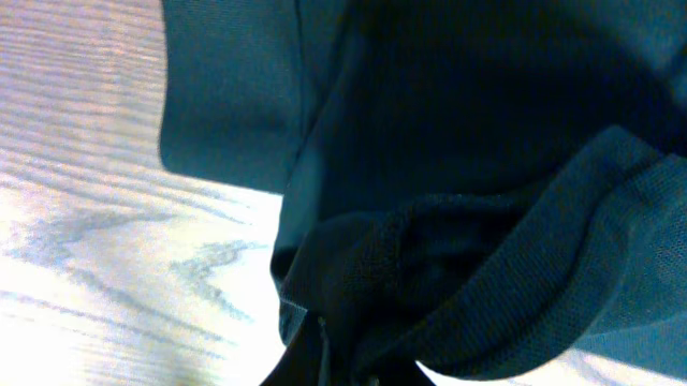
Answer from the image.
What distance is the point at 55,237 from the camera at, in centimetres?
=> 19.8 centimetres
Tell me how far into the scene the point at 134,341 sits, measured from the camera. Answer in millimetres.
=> 214 millimetres
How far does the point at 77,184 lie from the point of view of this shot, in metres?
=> 0.186 metres
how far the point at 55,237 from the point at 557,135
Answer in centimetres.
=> 27.1 centimetres
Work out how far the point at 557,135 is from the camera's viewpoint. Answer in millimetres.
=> 157 millimetres
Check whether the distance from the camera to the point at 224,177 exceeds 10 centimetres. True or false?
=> true
